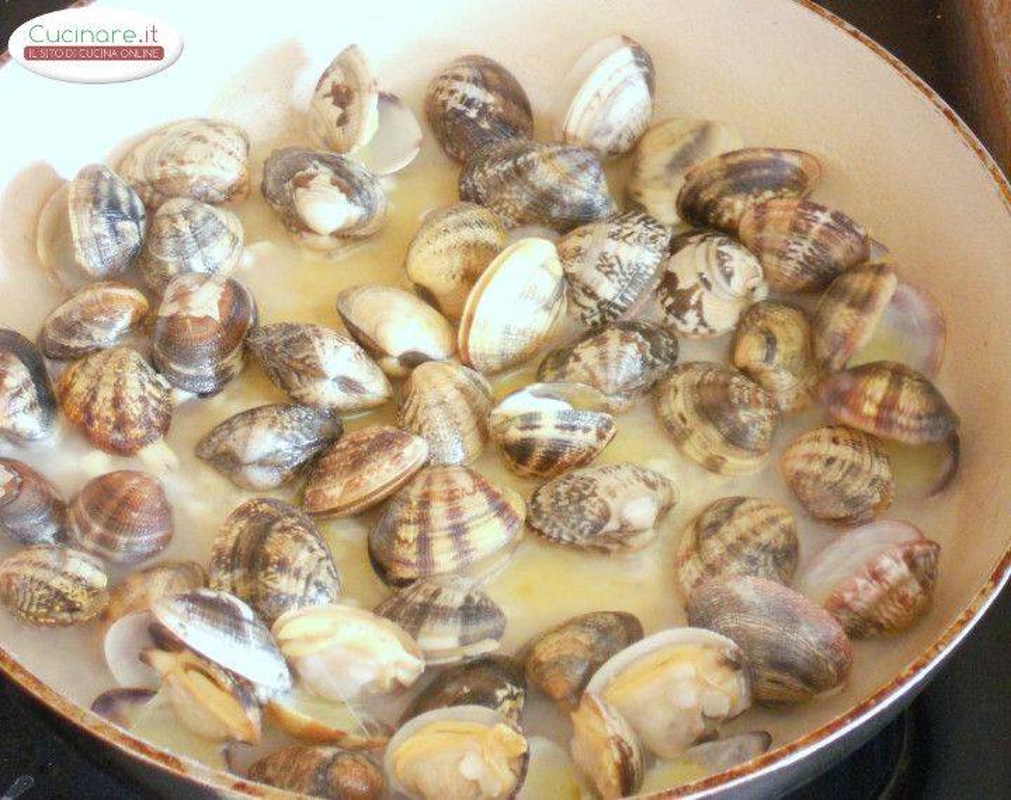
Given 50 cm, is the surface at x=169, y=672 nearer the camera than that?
yes

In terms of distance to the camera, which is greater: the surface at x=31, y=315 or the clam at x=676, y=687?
the surface at x=31, y=315

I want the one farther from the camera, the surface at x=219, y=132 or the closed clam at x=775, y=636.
the surface at x=219, y=132

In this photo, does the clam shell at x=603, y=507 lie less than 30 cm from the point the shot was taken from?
no

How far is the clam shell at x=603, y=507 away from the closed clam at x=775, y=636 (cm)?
5.1 cm

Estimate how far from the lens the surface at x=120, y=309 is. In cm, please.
42.7 cm

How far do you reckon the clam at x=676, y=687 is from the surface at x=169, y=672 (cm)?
10.6 cm

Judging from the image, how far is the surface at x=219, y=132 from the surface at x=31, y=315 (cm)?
6.8 cm

